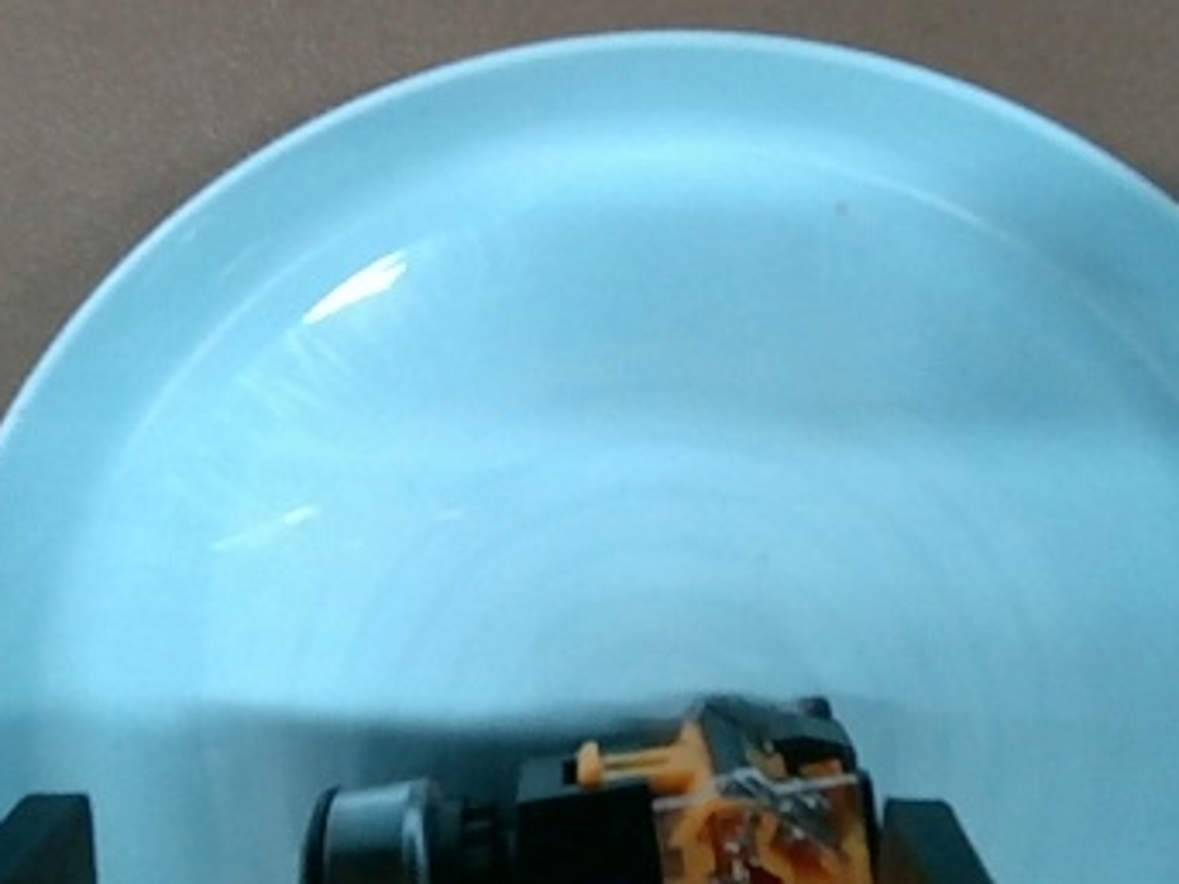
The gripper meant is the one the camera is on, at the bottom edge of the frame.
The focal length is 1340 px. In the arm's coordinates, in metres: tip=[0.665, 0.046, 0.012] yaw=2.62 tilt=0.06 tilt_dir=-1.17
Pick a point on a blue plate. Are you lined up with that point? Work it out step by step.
Blue plate: pixel (634, 373)
Where the gripper would land: (487, 873)
Gap right in the image: about 0.019 m
Gap up in the image: about 0.062 m
Image right, in the arm's axes = (cos(yaw), sin(yaw)) = (cos(2.62), sin(2.62)) = (-0.867, 0.498)
Image up, in the arm's axes = (-sin(yaw), cos(yaw)) = (-0.498, -0.867)
Move = gap right * image right + gap up * image up = 0.019 * (-0.867, 0.498) + 0.062 * (-0.498, -0.867) = (-0.047, -0.044) m
Target = tip + move = (0.665, 0.046) + (-0.047, -0.044) = (0.618, 0.002) m
Length of the move = sqrt((-0.047)^2 + (-0.044)^2) = 0.064 m
Lined up (within 0.02 m)? 0.064 >= 0.02, so no
